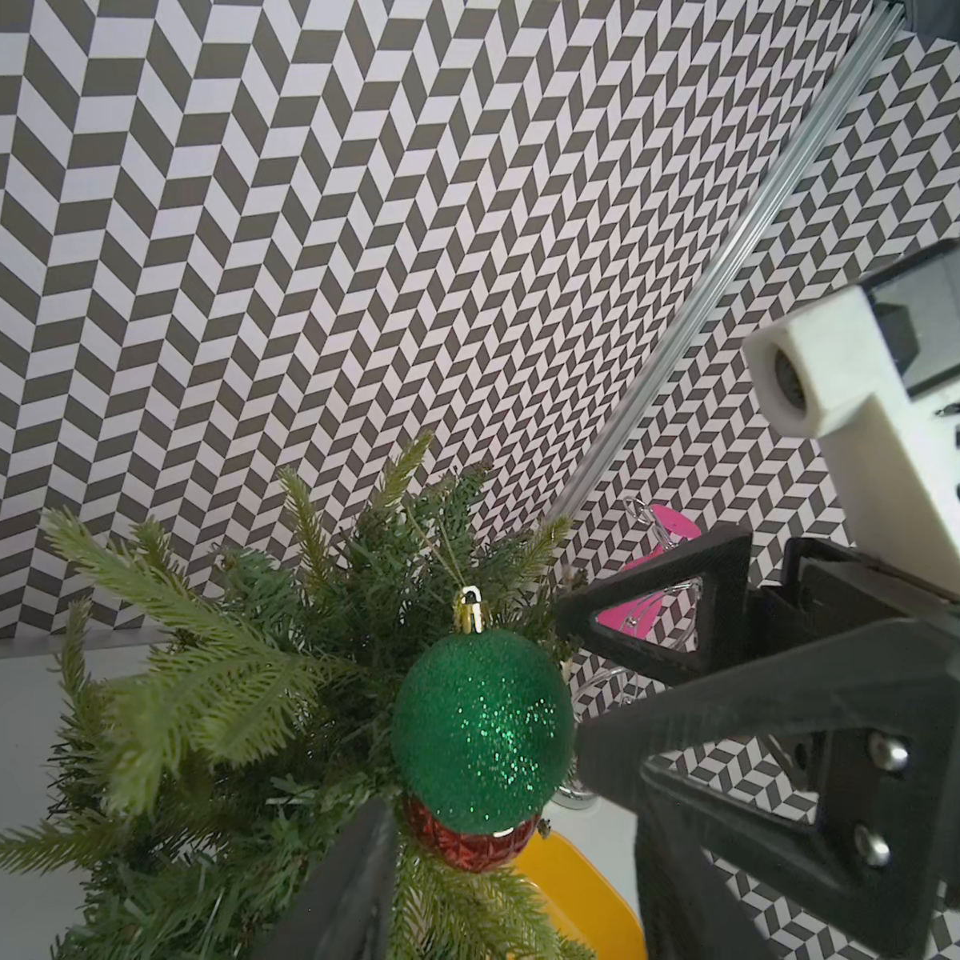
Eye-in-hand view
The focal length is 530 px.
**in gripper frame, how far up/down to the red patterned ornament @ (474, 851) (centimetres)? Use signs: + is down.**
10

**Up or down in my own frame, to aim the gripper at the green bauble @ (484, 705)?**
down

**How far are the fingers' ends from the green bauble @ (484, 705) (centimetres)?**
6

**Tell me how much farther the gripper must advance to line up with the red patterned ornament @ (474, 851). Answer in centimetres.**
6

